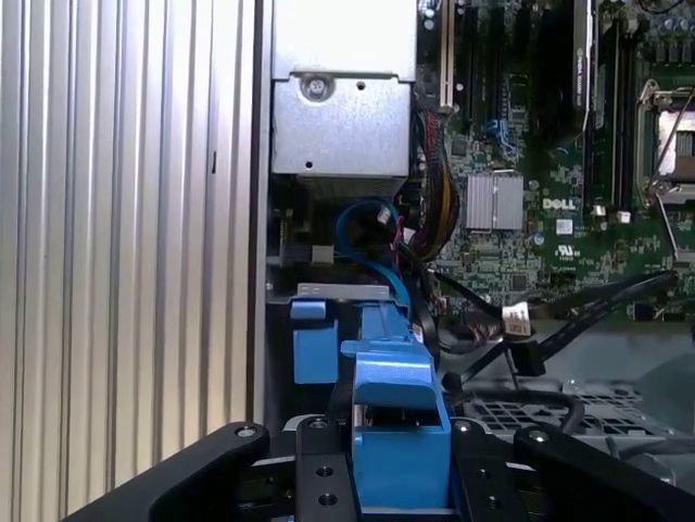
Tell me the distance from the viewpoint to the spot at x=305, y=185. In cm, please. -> 22.0 centimetres.
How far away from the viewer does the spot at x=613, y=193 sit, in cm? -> 31.9 centimetres.
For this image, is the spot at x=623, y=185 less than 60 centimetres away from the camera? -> Yes.
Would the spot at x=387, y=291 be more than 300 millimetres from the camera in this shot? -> No.
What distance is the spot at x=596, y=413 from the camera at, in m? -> 0.302 metres.
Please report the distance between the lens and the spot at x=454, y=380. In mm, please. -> 290 millimetres.
